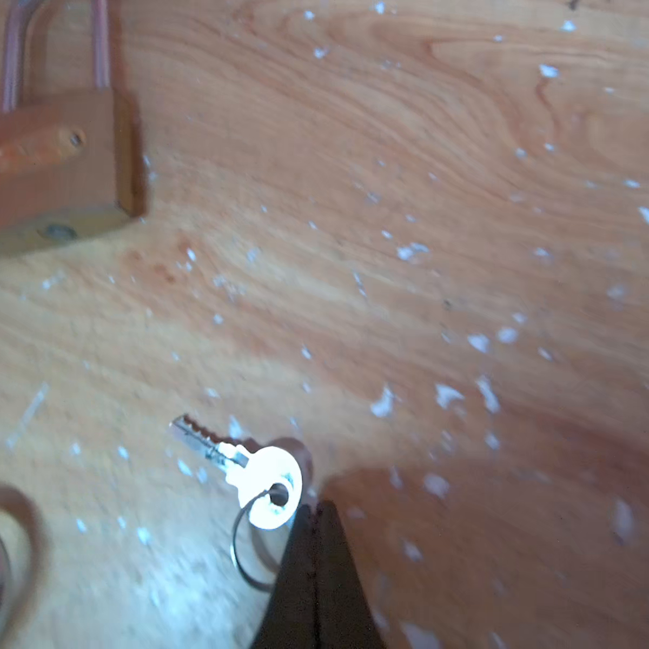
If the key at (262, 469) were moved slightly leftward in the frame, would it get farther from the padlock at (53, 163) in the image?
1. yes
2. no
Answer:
2.
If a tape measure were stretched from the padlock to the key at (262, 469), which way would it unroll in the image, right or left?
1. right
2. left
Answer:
1.
